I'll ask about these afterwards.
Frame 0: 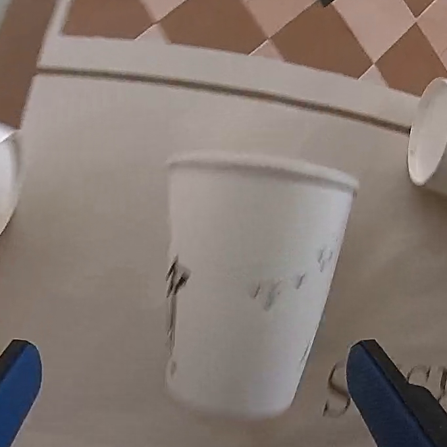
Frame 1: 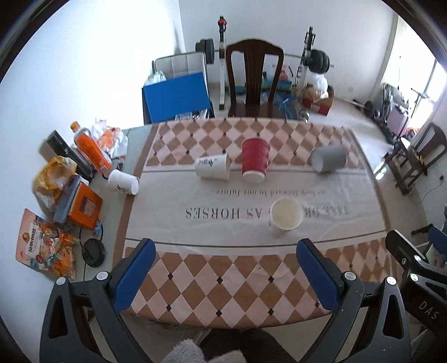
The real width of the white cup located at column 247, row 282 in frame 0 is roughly 58 millimetres.
